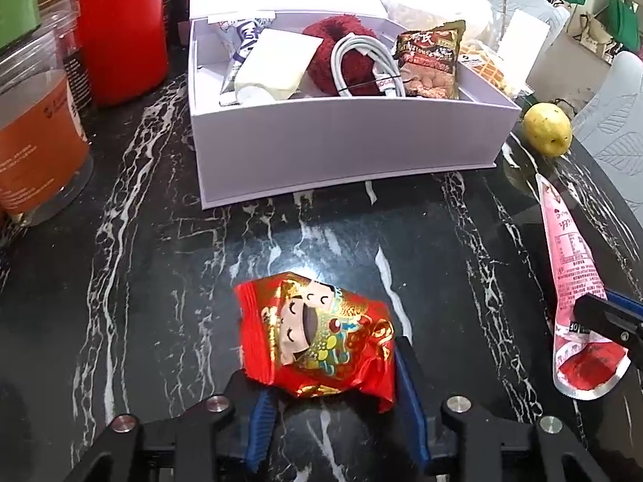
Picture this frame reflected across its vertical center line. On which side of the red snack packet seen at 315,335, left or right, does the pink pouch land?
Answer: left
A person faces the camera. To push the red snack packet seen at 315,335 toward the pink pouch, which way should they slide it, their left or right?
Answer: left
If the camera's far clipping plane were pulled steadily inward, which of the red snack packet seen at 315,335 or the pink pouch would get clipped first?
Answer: the pink pouch
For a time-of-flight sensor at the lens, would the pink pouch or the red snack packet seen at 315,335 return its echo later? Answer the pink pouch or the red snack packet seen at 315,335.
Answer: the pink pouch
